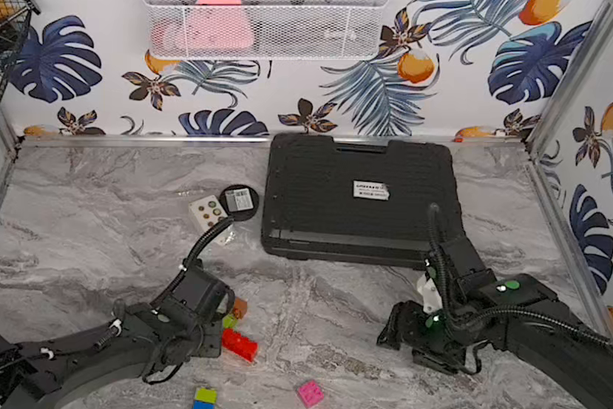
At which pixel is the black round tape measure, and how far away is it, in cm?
(239, 201), 111.3 cm
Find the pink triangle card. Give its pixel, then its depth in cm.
(217, 22), 92.5 cm
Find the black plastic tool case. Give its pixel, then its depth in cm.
(319, 198), 105.2 cm
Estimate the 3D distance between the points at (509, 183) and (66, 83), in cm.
96.6
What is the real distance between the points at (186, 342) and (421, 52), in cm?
75.4
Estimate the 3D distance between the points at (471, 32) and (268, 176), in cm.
47.8
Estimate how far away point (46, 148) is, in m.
1.243
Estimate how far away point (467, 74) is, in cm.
113.5
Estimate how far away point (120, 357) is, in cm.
58.0
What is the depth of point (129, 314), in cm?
65.1
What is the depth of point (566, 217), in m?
1.172
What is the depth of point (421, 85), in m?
1.162
